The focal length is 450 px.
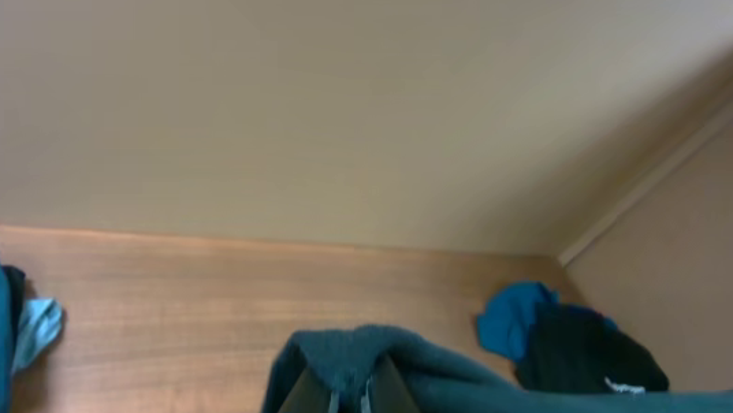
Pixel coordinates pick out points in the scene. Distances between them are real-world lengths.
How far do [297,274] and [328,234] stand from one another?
0.107 meters

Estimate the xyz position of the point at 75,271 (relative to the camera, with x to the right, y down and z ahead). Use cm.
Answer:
(-45.2, 10.1, 67.4)

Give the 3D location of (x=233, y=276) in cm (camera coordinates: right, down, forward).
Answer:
(-23.4, 12.3, 77.4)

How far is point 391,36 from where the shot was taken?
0.589 meters

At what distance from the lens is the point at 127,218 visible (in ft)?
2.403

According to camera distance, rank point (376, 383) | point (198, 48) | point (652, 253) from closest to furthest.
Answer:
point (376, 383) → point (198, 48) → point (652, 253)

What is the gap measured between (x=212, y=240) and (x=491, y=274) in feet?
2.050

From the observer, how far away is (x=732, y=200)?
86.9cm

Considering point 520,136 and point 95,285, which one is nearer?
point 95,285

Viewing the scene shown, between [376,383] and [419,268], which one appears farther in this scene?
[419,268]

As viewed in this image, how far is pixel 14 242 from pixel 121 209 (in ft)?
0.529

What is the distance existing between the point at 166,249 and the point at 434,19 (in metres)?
0.574

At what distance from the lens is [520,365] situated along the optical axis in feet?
2.834

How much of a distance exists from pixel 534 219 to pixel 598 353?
0.311 metres

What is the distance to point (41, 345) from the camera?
22.26 inches

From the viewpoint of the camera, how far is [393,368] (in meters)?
0.077

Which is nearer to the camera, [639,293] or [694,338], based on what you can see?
[694,338]

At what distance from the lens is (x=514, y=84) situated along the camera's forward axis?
70.2 cm

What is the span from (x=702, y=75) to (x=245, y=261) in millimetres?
881

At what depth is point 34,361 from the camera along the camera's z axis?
0.566 metres

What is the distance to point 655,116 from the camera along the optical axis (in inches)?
33.24

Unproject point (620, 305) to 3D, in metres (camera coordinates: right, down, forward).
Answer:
(0.594, 0.232, 1.053)

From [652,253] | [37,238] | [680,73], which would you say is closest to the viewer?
[37,238]
